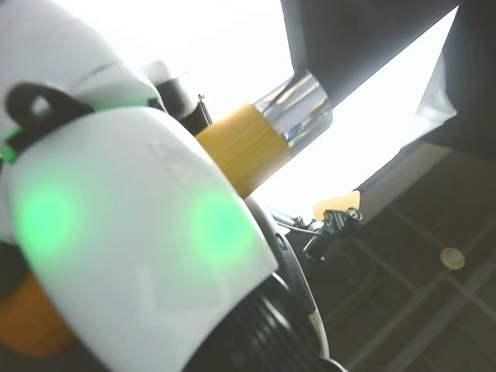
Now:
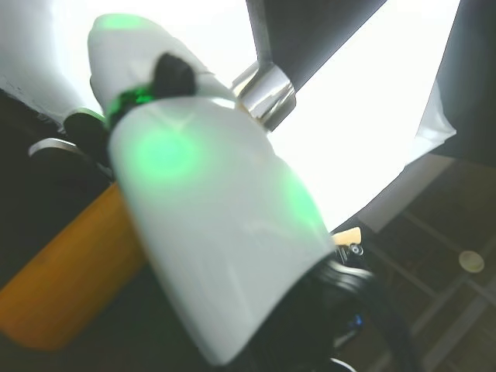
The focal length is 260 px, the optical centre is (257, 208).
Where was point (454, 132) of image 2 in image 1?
[454, 113]
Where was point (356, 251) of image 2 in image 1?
[355, 216]
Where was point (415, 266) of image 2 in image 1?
[398, 262]
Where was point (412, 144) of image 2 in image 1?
[411, 123]
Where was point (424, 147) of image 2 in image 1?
[422, 128]
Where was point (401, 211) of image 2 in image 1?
[387, 206]
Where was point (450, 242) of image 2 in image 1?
[433, 239]
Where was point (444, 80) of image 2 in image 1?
[452, 51]
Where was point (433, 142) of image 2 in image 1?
[432, 123]
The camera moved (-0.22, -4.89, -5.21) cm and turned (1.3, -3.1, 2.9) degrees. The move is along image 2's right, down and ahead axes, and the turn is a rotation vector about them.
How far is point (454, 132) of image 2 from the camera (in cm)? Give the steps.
Match in image 1: (454, 113)
Lens distortion: too large to triangulate
Depth ≈ 65.5 cm
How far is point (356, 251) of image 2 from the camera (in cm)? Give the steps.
Match in image 1: (355, 216)
Lens distortion: small
With the camera's turn undone = (355, 216) rotated by (-1.3, 3.1, -2.9) degrees = (372, 217)
Parallax in y = 217 - 251 = -34 px
Pixels from centre = 217 - 208 = 9 px
Depth = (focal length * move down - pixels from centre * move ahead) / parallax = (260 * (-4.89) - 9 * (-5.21)) / (-34) = (-1271.4 - (-46.89)) / (-34) = -1224.51 / (-34) = 36.0 cm
